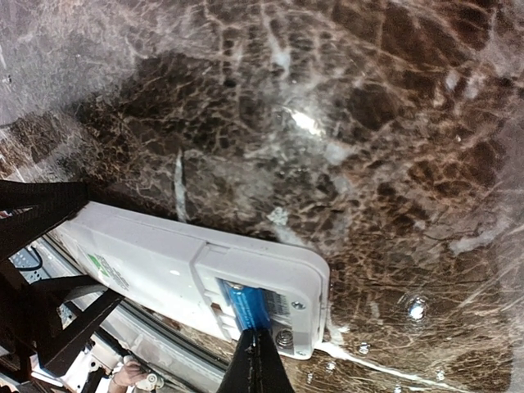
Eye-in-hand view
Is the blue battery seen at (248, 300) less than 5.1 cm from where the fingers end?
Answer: Yes.
